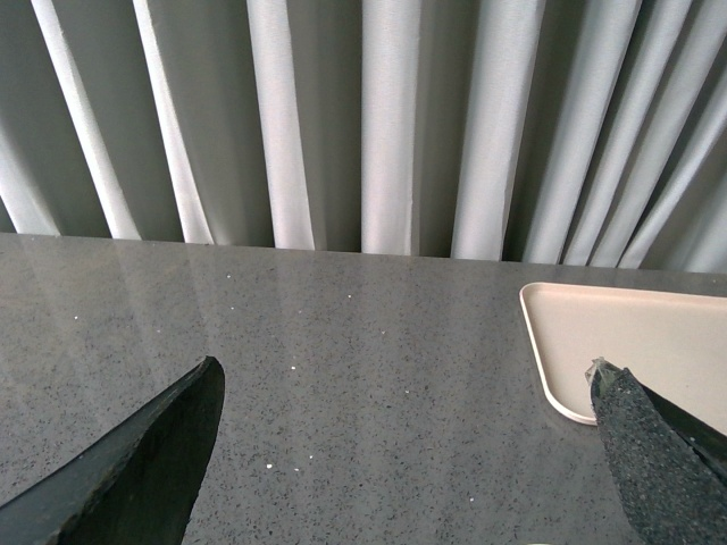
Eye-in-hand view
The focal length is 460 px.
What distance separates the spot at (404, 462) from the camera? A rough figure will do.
36 cm
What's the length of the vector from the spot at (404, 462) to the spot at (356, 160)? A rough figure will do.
41 cm
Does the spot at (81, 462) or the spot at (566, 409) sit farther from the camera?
the spot at (566, 409)
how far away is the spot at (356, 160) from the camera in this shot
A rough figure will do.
63 cm
